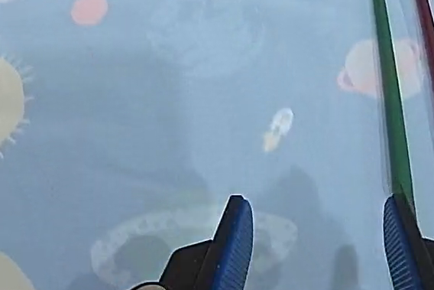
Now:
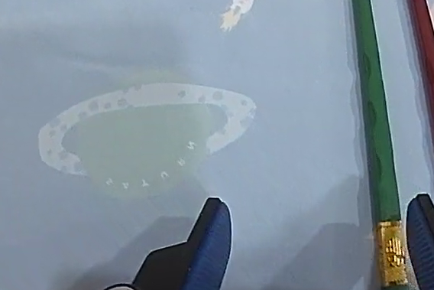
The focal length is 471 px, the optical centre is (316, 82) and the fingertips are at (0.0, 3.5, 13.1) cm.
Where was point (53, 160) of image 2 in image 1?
[105, 274]
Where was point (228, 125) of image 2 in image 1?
[272, 248]
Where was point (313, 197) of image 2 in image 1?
out of view
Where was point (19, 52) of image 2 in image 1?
[62, 160]
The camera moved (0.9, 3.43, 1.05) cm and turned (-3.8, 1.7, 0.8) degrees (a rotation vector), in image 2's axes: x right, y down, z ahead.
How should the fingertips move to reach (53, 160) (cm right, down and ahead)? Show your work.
Match in image 1: (105, 274)
Lens distortion: too large to triangulate
Estimated depth ≈ 13.8 cm
Right of the camera ≈ -8.8 cm
Down from the camera ≈ 2.6 cm
From the fingertips = (right, down, depth) - fingertips = (-8.8, 2.6, 13.8) - (0.0, 3.5, 13.1) = (-8.8, -0.9, 0.7) cm
Would the fingertips close on that exact spot? no
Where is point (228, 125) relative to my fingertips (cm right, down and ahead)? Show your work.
Match in image 1: (272, 248)
Lens distortion: too large to triangulate
Estimated depth ≈ 15.2 cm
Right of the camera = (x - centre x) × depth / focal length = (228 - 316) × 15.2 / 471 = -2.8 cm
Down from the camera = (y - centre y) × depth / focal length = (125 - 82) × 15.2 / 471 = 1.4 cm
From the fingertips = (right, down, depth) - fingertips = (-2.8, 1.4, 15.2) - (0.0, 3.5, 13.1) = (-2.8, -2.1, 2.1) cm
Would the fingertips close on that exact spot? no
